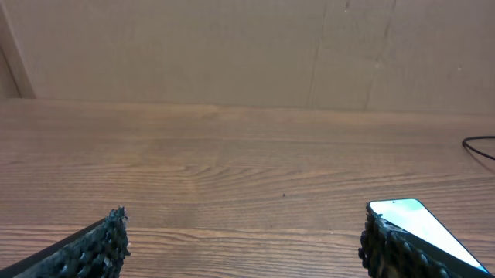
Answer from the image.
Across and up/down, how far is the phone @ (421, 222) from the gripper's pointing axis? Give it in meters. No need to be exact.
Move 0.22 meters right and 0.16 meters down.

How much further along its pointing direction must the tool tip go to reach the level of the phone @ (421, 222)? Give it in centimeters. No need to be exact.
Something like 16 centimeters.

